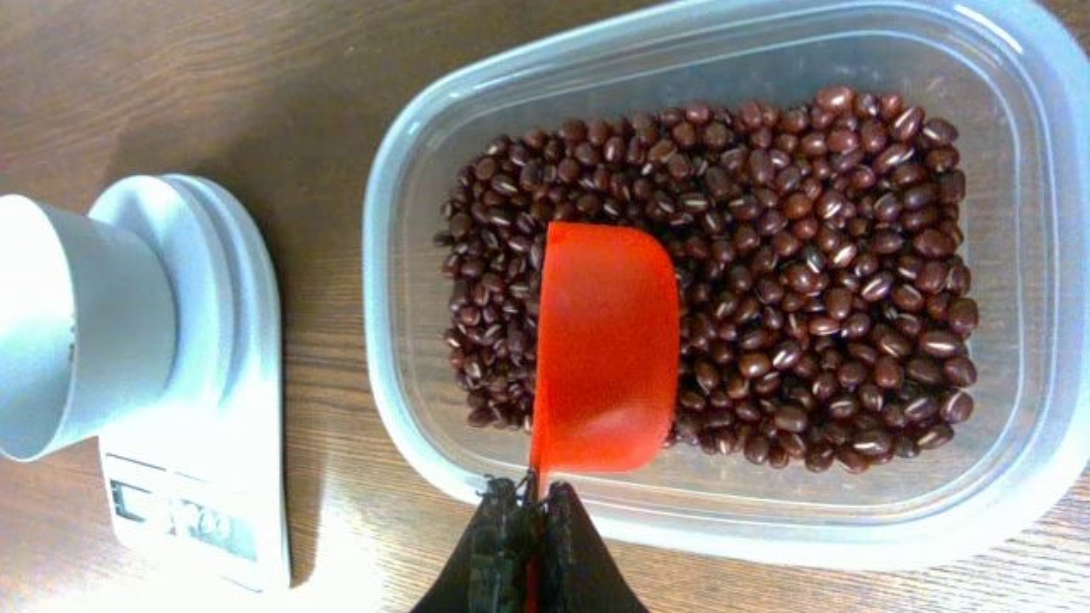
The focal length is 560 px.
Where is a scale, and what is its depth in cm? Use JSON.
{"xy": [195, 452], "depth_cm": 28.9}
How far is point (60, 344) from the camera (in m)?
0.295
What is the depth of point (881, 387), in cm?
12.7
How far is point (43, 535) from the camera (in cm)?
43.0
